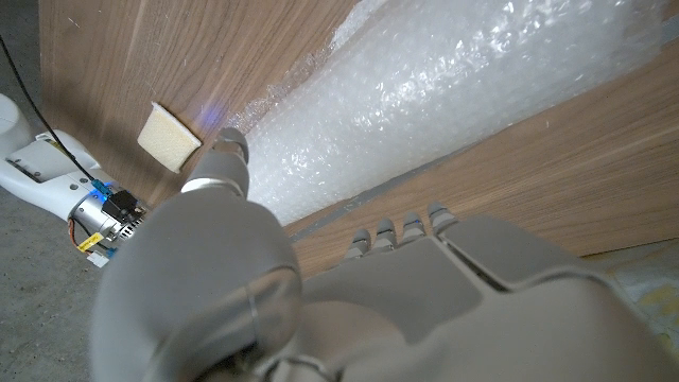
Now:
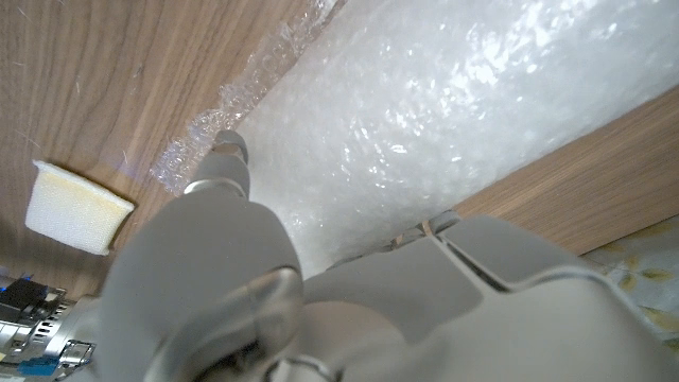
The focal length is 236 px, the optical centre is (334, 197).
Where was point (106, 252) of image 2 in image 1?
[178, 171]
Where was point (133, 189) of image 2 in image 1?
[202, 132]
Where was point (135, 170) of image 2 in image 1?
[206, 119]
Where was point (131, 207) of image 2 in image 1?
[199, 143]
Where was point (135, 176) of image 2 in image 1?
[205, 123]
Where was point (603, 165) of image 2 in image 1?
[544, 188]
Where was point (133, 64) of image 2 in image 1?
[218, 53]
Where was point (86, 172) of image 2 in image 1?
[177, 114]
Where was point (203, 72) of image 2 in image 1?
[257, 65]
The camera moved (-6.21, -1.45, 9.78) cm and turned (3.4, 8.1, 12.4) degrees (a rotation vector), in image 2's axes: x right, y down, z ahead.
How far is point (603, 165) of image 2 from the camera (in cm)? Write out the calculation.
Match in image 1: (544, 188)
Lens distortion: small
Corrected for the turn = (544, 188) rotated by (-3.4, -8.1, -12.4) degrees = (485, 165)
Parallax in x = 485 - 603 = -118 px
Pixels from centre = 485 - 334 = 151 px
Depth = (focal length × move right - pixels from centre × move ahead) / parallax = (236 × (-6.21) - 151 × 9.78) / (-118) = (-1465.56 - 1476.78) / (-118) = -2942.34 / (-118) = 24.9 cm
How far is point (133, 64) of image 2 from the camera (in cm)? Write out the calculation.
Match in image 1: (218, 53)
Lens distortion: small, but non-square pixels can throw off triangulation
Depth by eye ≈ 18.6 cm
